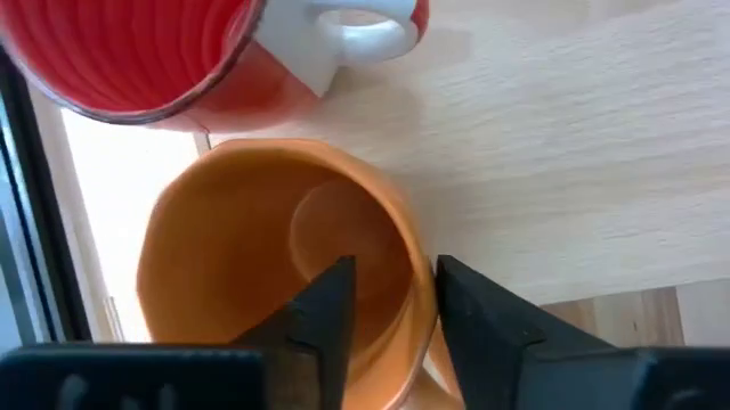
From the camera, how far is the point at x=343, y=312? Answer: 3.0 in
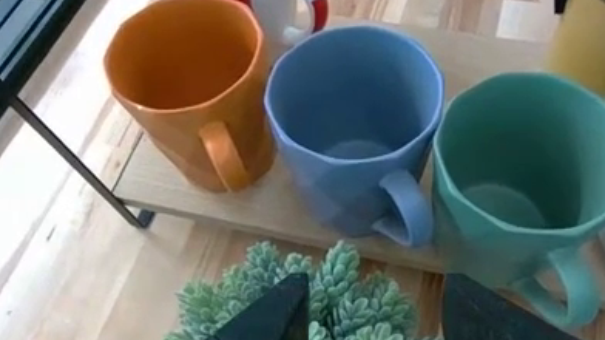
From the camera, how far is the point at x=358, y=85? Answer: 11.4 in
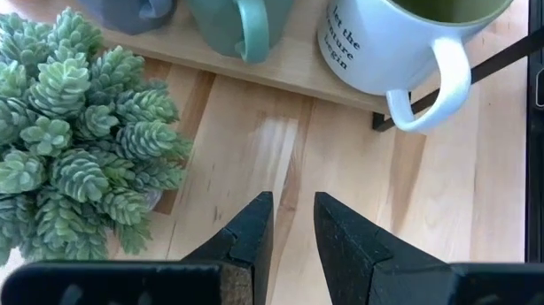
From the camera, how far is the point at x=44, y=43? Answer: 5.7 in
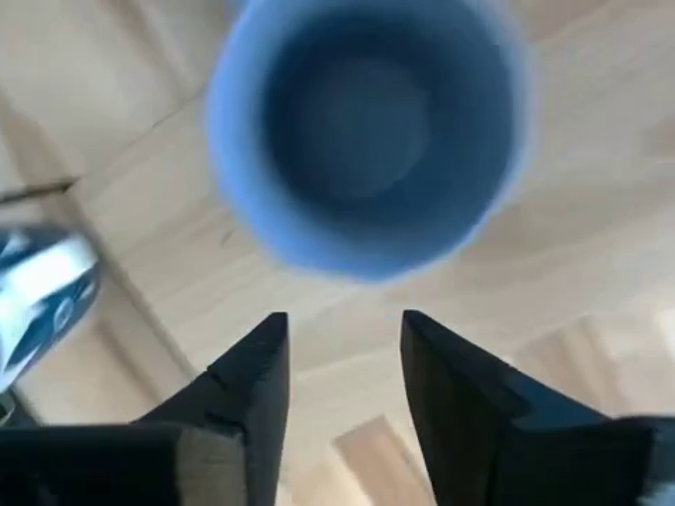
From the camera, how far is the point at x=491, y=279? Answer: 9.4 in
